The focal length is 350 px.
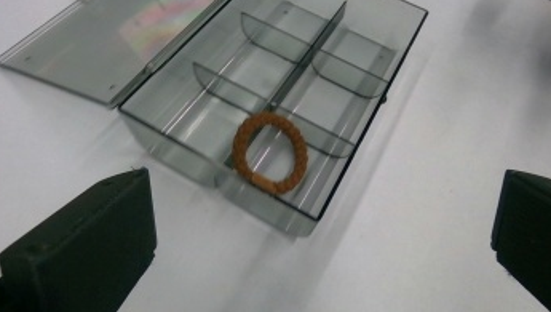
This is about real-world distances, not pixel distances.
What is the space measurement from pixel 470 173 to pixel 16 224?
0.287 meters

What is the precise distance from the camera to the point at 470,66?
0.284 metres

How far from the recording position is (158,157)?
0.226 meters

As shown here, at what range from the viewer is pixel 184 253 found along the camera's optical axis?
0.200 meters

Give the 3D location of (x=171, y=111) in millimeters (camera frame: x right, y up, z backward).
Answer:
(-71, 31, -242)

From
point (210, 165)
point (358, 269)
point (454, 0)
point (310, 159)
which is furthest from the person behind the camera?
point (454, 0)

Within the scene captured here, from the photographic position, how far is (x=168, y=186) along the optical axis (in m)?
0.218

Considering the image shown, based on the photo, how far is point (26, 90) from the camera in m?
0.245

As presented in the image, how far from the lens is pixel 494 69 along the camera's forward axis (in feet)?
0.933

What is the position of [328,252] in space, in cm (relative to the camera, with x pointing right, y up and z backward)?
(3.2, -5.7, -20.5)

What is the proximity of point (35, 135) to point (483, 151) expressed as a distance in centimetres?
30.7

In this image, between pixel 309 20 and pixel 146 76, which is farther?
pixel 309 20

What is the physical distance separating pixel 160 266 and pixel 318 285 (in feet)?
0.294

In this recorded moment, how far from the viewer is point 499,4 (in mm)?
326

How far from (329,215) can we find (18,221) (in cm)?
18.1

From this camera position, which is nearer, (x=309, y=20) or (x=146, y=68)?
(x=146, y=68)

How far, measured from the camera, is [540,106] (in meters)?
0.269

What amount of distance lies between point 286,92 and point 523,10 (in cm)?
26.1

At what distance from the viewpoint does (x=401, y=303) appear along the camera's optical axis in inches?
7.64

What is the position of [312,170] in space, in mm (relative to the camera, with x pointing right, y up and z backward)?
(25, -9, -229)

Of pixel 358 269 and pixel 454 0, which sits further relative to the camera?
pixel 454 0

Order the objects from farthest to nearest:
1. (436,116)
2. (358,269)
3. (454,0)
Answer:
(454,0) → (436,116) → (358,269)

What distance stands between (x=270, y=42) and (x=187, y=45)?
72 mm
